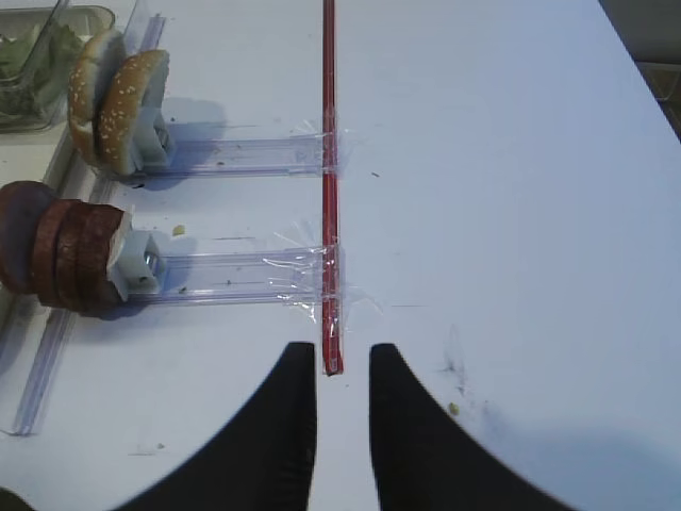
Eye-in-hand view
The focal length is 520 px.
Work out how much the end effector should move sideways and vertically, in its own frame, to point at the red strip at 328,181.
It's 9 millimeters left and 27 millimeters down.
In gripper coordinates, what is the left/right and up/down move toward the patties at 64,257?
The gripper should go 147 millimeters left and 37 millimeters down.
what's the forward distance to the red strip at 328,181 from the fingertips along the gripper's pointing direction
The red strip at 328,181: 272 millimeters.
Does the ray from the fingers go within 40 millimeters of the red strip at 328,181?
yes
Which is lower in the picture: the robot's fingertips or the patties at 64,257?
The robot's fingertips are lower in the picture.
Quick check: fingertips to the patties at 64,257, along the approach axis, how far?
It's 157 millimeters.
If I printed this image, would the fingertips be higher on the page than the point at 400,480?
Yes.
